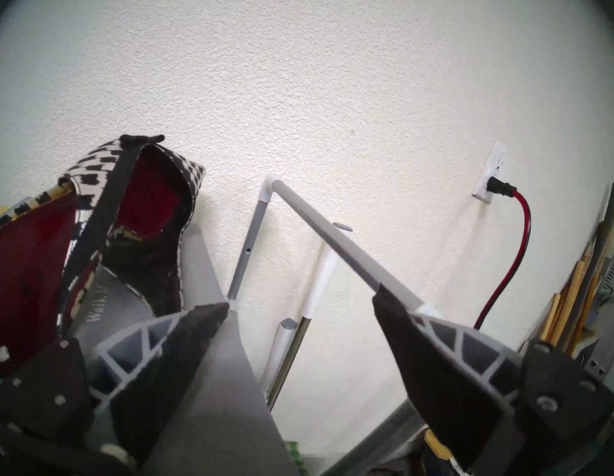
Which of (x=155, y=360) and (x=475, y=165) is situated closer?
(x=155, y=360)

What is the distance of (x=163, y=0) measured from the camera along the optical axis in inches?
8.95

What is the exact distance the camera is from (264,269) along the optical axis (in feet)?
1.315

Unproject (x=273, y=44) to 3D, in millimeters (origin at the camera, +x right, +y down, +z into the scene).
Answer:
(-39, -234, 287)

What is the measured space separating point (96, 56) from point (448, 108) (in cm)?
50.1

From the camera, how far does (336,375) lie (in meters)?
0.568

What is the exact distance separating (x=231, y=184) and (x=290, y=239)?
4.72 inches

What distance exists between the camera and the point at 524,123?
0.464 m

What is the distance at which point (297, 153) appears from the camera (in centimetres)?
34.8

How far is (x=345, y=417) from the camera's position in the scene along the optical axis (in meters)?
0.664

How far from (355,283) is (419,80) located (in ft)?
1.151

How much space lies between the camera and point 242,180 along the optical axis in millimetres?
339

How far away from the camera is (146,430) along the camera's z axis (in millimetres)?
61

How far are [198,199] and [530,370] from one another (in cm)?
35.0

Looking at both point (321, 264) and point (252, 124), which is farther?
point (321, 264)

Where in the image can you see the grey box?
(221, 405)

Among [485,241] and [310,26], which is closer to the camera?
[310,26]

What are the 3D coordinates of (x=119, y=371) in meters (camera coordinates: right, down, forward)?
(-0.050, 0.035, 0.059)
